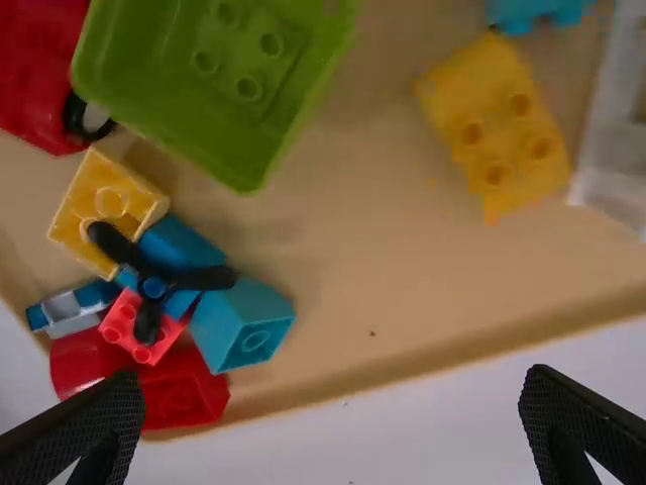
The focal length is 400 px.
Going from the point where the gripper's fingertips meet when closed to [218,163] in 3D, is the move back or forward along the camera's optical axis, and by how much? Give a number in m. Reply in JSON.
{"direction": "forward", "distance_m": 0.028}

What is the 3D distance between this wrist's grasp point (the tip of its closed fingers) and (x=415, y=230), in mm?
96

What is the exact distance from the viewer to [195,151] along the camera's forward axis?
0.12m

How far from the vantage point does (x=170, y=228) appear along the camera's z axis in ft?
0.58

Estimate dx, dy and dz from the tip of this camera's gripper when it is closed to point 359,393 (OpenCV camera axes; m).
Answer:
(0.014, 0.042, 0.110)

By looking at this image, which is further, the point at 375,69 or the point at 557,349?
the point at 557,349

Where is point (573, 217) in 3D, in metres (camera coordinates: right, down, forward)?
(0.101, -0.012, 0.163)

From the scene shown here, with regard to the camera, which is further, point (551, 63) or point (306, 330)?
point (306, 330)

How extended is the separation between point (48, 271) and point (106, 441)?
6.36 inches

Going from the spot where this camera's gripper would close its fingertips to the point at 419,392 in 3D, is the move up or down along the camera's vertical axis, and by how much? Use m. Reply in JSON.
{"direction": "down", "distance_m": 0.043}

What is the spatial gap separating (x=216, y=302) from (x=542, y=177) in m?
0.14

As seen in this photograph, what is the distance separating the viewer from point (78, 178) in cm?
15.5

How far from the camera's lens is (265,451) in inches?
9.35

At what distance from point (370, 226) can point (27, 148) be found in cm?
16.0

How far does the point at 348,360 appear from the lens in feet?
0.67

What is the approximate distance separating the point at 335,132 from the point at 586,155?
3.71 inches

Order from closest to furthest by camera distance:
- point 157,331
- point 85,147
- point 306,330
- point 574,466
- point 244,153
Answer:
point 574,466, point 244,153, point 85,147, point 157,331, point 306,330

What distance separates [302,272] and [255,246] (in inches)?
0.98

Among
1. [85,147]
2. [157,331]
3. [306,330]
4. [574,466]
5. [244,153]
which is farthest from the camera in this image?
[306,330]

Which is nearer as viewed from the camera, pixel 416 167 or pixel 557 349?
pixel 416 167

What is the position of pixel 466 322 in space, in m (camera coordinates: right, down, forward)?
(0.064, 0.036, 0.187)

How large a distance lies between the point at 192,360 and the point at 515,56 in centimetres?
19.3

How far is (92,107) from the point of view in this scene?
0.14 m

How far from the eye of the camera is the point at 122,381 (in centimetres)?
8.6

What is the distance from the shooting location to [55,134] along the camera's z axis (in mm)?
141

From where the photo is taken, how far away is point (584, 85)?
14.3 centimetres

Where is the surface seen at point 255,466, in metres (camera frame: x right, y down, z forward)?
(-0.047, 0.137, 0.244)
